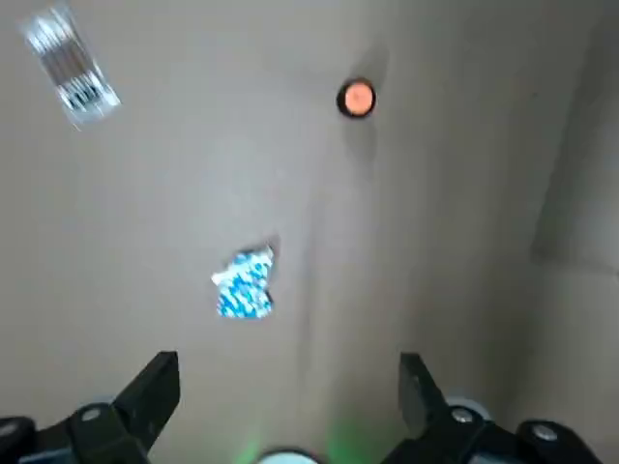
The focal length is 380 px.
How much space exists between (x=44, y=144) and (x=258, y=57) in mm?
324

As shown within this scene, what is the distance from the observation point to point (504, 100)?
484 mm

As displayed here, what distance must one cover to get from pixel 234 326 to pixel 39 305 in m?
0.32

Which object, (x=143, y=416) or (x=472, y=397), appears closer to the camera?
(x=143, y=416)

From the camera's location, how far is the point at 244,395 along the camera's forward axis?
65.1 centimetres

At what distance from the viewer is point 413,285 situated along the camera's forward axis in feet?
1.88

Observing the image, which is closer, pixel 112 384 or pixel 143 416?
pixel 143 416

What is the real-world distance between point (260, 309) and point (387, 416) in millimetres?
304

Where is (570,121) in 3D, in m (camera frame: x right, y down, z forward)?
(0.342, -0.153, 0.491)

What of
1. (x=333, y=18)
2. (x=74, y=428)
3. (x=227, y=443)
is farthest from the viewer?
(x=227, y=443)

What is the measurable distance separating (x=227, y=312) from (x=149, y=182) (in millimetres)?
223

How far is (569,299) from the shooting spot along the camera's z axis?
57.3cm

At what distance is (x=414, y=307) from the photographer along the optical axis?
1.923 ft

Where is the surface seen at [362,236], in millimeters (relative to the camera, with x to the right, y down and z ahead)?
(75, -2, 550)

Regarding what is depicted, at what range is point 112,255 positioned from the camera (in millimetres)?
571

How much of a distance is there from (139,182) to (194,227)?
99mm

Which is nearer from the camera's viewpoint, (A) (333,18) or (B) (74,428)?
(B) (74,428)

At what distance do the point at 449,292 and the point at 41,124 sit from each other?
63.4 cm

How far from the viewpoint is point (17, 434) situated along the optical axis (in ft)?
0.29

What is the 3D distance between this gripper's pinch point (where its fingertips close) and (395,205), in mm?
410

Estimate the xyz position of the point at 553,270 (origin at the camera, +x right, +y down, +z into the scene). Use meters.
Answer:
(0.365, 0.049, 0.559)

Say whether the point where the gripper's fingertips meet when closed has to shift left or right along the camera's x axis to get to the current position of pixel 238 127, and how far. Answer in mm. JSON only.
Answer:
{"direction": "left", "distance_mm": 90}

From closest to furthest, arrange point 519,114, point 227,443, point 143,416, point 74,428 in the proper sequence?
1. point 74,428
2. point 143,416
3. point 519,114
4. point 227,443

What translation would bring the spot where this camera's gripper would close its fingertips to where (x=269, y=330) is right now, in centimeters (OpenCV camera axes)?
(-5.9, 9.9, 44.9)

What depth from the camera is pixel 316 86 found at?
48.4cm

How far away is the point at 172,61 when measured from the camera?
0.48m

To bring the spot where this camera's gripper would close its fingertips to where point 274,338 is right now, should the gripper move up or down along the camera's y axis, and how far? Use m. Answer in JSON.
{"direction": "down", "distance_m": 0.115}
